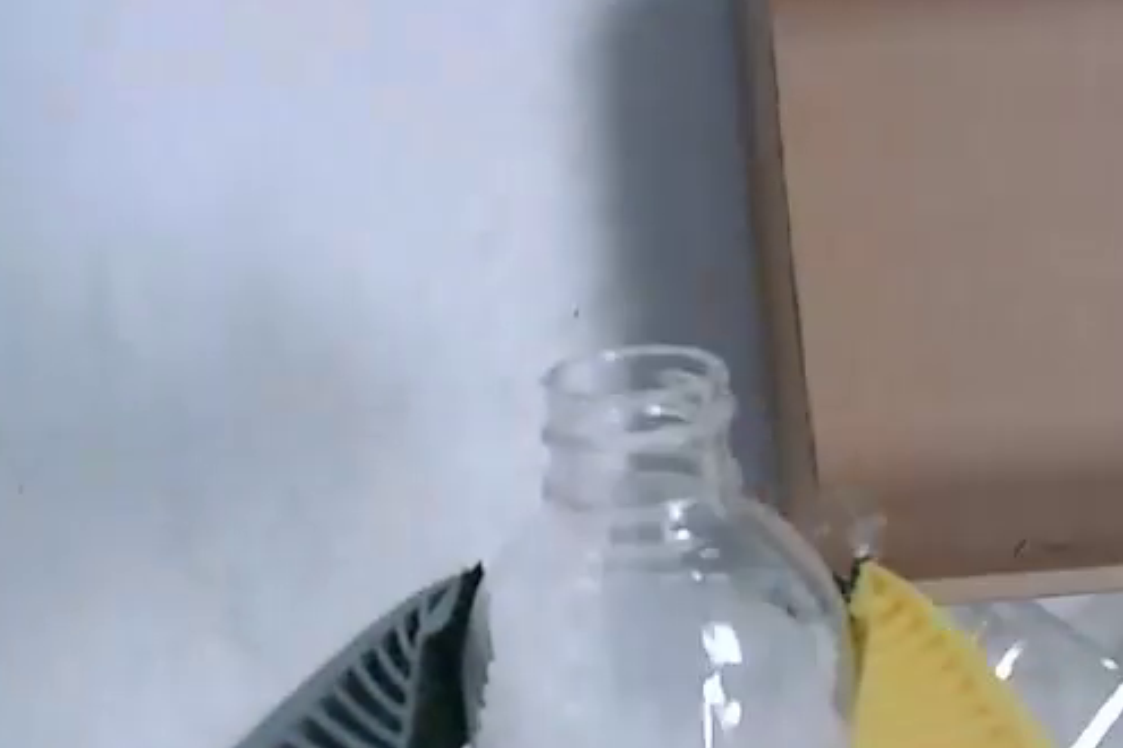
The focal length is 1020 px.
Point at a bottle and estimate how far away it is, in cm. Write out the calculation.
Pixel: (661, 626)
Opposite edges: (477, 651), (838, 651)
Span in pixels = 838 − 477 = 361 px
Physical span ≈ 3.8 cm
Depth = focal length × physical span ÷ span in pixels = 1020 × 3.8 ÷ 361 = 10.7 cm
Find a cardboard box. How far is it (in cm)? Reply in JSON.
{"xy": [1033, 116], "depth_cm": 22.0}
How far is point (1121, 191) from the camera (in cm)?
21.8
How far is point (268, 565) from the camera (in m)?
0.224
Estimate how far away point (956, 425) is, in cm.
21.9
